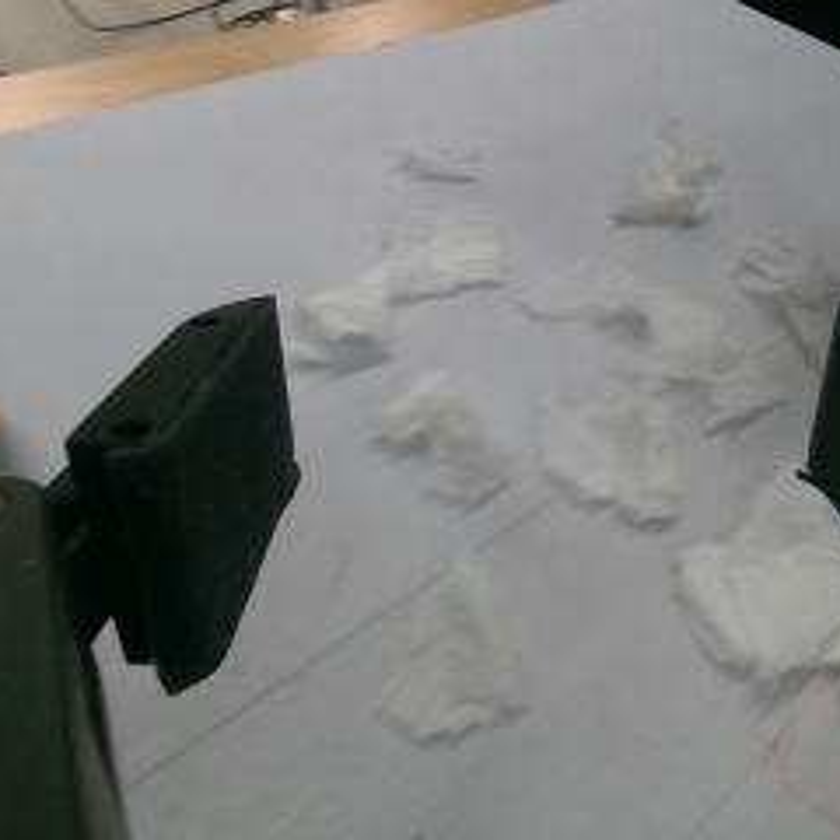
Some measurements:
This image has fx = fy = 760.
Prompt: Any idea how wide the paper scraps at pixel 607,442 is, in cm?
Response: 4.5 centimetres

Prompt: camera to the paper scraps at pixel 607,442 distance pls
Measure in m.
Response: 0.257 metres

